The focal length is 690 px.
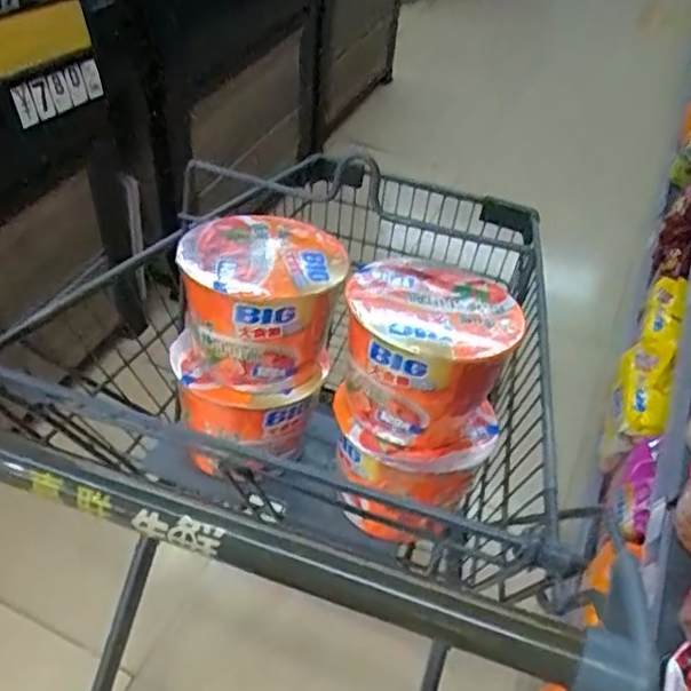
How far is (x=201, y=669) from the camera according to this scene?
3.995 feet

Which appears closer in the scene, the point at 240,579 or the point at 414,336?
the point at 414,336

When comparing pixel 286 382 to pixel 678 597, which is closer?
pixel 286 382

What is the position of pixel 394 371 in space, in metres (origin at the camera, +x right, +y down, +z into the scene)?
(0.038, 0.020, 0.536)

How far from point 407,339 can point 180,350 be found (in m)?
0.24

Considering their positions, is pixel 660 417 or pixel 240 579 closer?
pixel 660 417

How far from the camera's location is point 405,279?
1.938 ft

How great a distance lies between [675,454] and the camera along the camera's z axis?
3.556 ft

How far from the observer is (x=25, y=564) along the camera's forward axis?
143.2 cm

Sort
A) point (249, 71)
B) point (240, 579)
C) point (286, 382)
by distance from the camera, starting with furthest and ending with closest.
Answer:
point (249, 71) > point (240, 579) > point (286, 382)

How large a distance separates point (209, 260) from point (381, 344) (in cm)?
16.8

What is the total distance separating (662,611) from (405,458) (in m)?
0.56

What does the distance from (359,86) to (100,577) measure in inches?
74.89

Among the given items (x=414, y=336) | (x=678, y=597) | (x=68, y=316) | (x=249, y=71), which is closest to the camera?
(x=414, y=336)

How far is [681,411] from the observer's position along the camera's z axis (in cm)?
113.4

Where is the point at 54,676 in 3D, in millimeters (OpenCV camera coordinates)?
(-537, 610, 1277)

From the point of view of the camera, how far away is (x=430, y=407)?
549 mm

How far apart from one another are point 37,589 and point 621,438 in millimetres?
1206

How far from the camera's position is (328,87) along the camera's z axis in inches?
91.26

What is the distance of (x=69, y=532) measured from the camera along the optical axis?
1.40 m

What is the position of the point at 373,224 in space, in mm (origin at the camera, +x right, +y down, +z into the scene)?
(46, -199, 1145)

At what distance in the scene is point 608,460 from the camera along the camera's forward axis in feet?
4.22

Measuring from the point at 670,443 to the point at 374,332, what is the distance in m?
0.80
